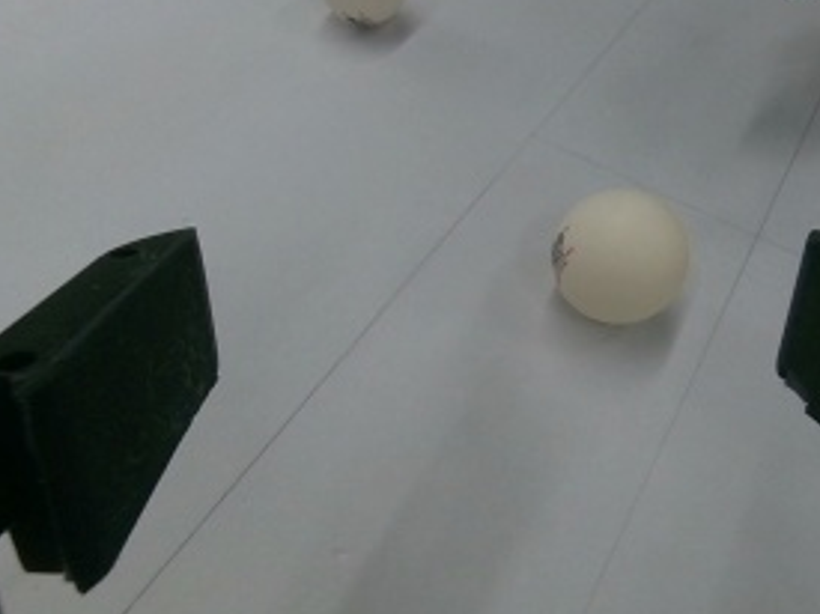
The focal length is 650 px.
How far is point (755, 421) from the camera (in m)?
0.188
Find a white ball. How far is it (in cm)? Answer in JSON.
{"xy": [621, 245], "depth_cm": 17.9}
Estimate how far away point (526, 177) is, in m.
0.243
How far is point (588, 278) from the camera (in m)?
0.184
